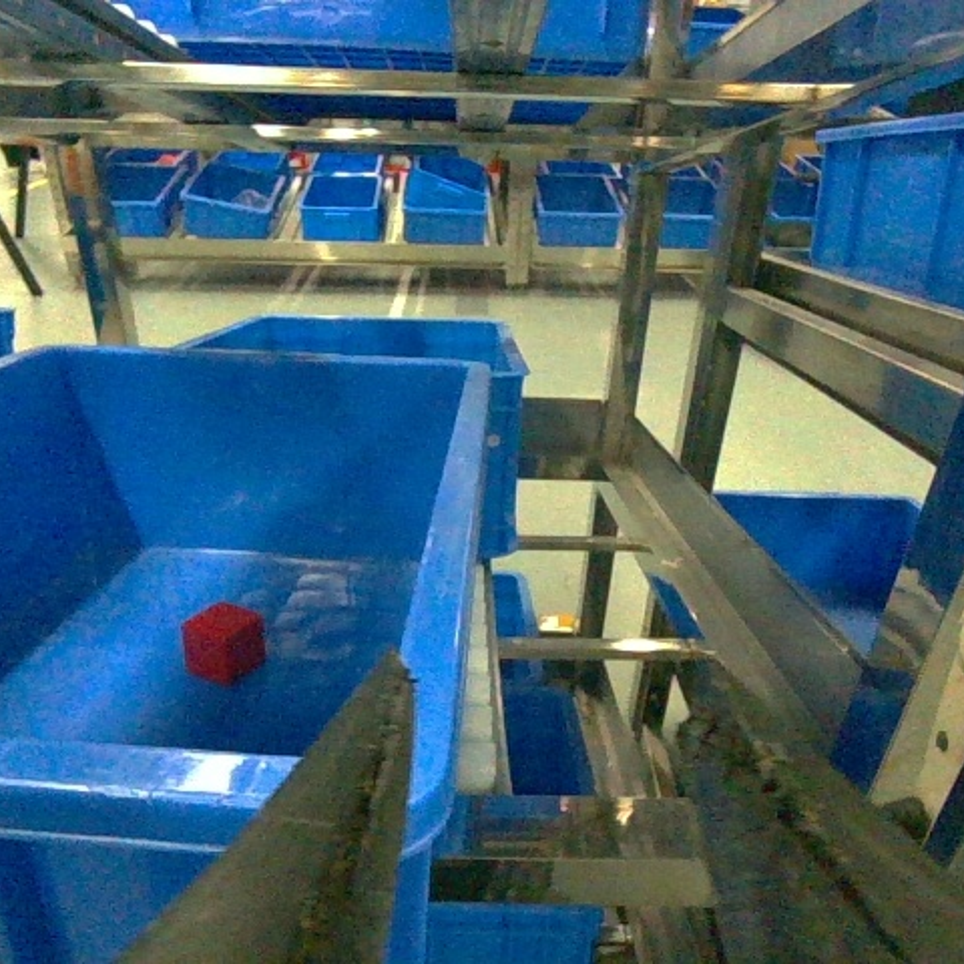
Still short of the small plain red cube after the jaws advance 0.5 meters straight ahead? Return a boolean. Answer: false
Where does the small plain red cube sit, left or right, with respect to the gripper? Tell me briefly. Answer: Left.
